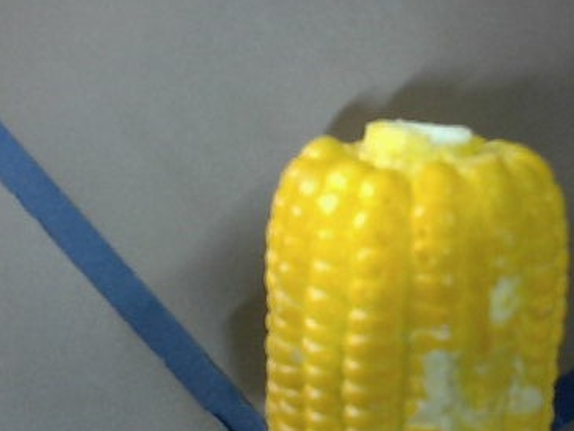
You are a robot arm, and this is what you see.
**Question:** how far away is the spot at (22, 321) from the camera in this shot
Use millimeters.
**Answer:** In camera coordinates, the spot at (22, 321) has a depth of 187 mm.

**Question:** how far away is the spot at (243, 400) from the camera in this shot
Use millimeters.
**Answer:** In camera coordinates, the spot at (243, 400) has a depth of 180 mm.

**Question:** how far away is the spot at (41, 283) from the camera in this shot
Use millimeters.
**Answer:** In camera coordinates, the spot at (41, 283) has a depth of 183 mm.

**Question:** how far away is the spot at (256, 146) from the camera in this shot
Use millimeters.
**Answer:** In camera coordinates, the spot at (256, 146) has a depth of 165 mm.

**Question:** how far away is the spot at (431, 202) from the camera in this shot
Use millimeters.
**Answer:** In camera coordinates, the spot at (431, 202) has a depth of 111 mm.

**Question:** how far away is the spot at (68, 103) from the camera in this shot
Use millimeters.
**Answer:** In camera coordinates, the spot at (68, 103) has a depth of 170 mm.

